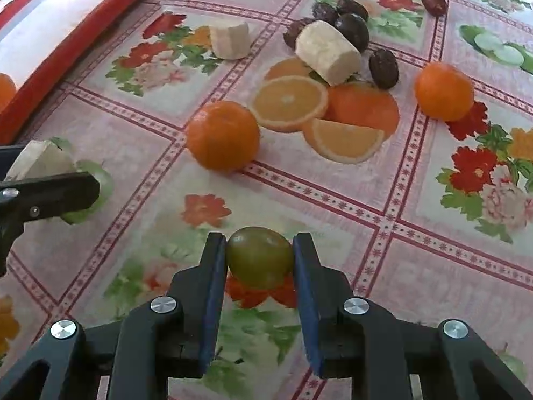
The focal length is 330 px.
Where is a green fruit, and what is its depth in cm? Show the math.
Pixel: (259, 256)
Endpoints: (259, 227), (259, 289)
Size in the image = 289 - 227 = 62 px
True size ≈ 2.3 cm
Depth = focal length * true size / size in the image = 330 * 2.3 / 62 = 12.2 cm
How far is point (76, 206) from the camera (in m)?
0.135
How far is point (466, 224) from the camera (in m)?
0.141
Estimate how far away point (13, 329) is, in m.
0.129
